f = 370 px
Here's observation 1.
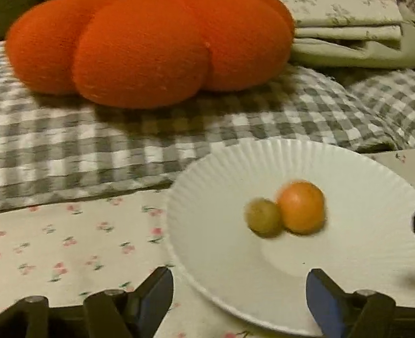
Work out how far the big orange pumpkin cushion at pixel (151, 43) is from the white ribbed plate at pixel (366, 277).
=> 260 mm
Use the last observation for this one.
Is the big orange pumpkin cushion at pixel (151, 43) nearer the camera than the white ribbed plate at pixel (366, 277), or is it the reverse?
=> the white ribbed plate
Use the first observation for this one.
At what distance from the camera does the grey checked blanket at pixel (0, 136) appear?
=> 321 mm
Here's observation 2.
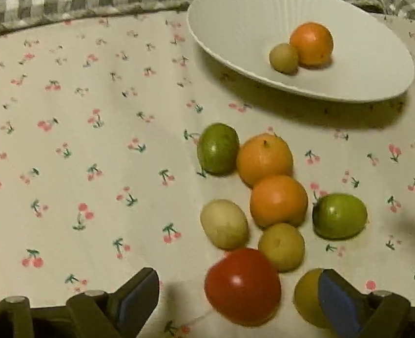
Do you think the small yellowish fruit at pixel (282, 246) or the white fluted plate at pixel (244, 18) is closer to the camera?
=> the small yellowish fruit
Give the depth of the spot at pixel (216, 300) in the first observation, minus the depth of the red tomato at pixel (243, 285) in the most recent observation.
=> 33 mm
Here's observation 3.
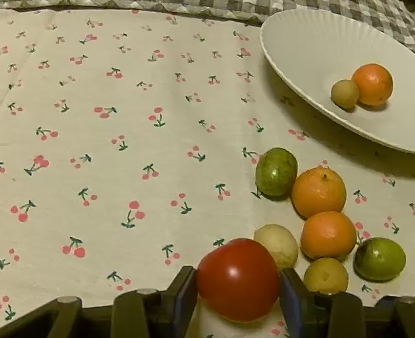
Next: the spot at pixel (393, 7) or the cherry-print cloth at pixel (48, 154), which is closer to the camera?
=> the cherry-print cloth at pixel (48, 154)
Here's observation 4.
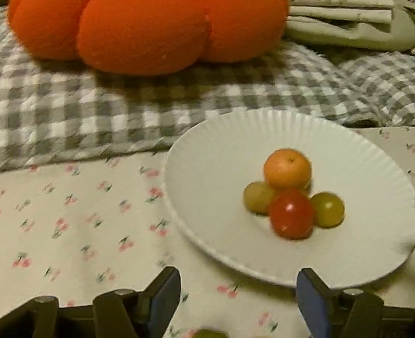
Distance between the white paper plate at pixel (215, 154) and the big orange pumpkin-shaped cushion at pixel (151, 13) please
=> 145 mm
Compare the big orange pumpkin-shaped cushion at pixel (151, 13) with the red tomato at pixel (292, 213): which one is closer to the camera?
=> the red tomato
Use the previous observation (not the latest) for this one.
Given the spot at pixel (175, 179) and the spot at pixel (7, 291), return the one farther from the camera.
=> the spot at pixel (175, 179)
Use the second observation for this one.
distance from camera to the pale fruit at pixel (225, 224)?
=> 193 mm
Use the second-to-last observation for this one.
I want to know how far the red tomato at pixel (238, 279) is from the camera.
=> 138 mm
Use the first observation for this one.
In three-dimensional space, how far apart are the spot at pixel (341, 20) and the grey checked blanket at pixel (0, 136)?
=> 493 mm
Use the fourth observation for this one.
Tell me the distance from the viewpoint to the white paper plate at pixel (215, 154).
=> 323 mm
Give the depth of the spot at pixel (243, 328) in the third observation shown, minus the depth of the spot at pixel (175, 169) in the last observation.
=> -111 mm
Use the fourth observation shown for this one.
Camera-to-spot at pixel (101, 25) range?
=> 306 mm
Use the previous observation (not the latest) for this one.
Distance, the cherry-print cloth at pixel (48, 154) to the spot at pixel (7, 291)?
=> 98 mm
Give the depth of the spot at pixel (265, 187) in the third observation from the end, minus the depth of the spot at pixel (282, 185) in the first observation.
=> -121 mm
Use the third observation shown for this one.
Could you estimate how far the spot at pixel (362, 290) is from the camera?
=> 202 mm
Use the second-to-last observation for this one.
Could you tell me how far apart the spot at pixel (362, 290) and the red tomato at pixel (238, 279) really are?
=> 110 mm
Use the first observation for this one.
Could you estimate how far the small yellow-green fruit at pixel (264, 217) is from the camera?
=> 277 mm
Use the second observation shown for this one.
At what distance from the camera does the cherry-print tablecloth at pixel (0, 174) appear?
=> 226 mm
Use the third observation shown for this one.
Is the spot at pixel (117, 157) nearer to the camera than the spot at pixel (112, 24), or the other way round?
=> the spot at pixel (117, 157)
